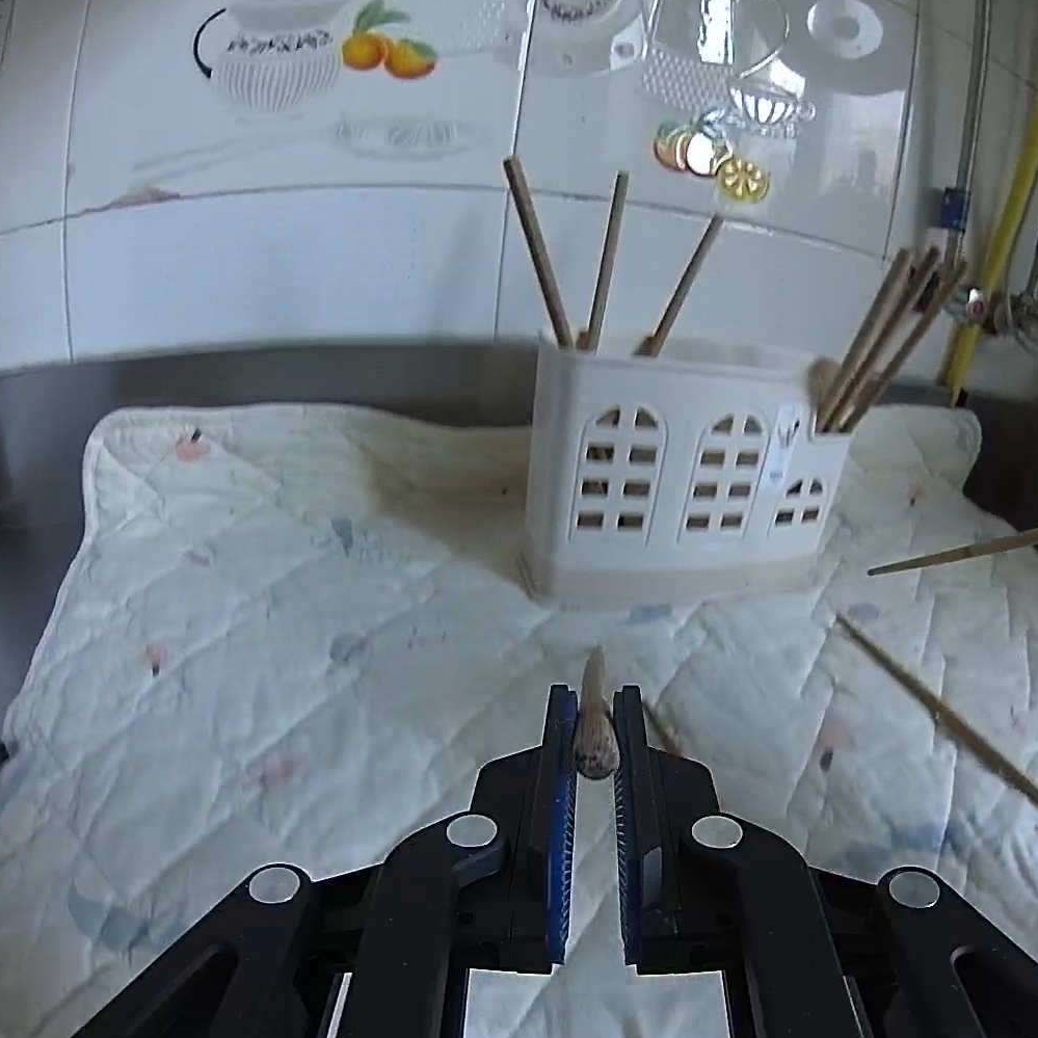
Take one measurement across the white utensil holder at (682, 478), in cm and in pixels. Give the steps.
Physical size ≈ 15.8 cm
Opposite edges: (684, 601), (691, 340)
Apparent size = sqrt((691 - 684)^2 + (601 - 340)^2) = 261 px
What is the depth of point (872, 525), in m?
0.514
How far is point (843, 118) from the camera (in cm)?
41.6
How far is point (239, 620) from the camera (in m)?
0.302
